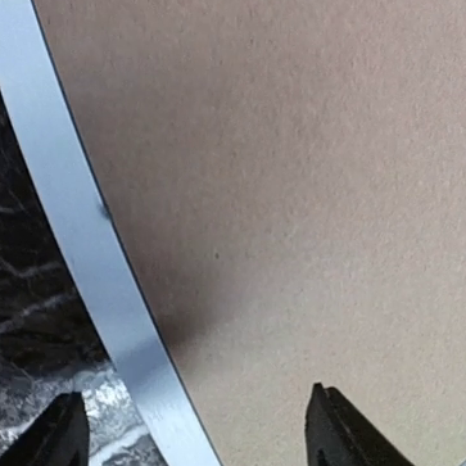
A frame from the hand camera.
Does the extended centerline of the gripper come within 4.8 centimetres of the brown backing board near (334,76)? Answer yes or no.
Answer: no
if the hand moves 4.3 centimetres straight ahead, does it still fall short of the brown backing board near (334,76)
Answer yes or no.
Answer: yes
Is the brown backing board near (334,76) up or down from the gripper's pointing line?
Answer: up
